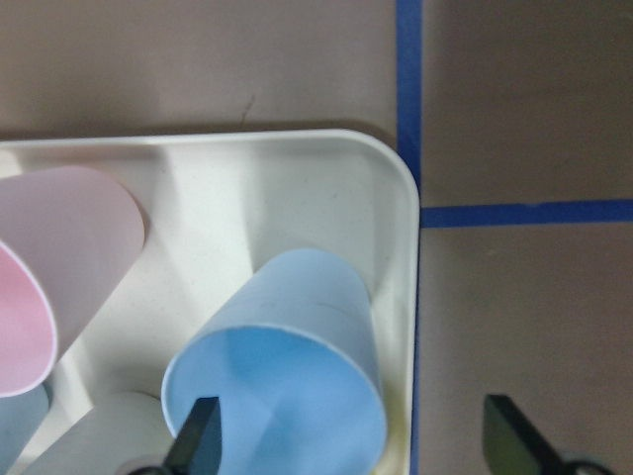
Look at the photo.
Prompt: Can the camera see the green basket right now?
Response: No

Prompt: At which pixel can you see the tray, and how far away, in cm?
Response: <297, 168>, 20.2 cm

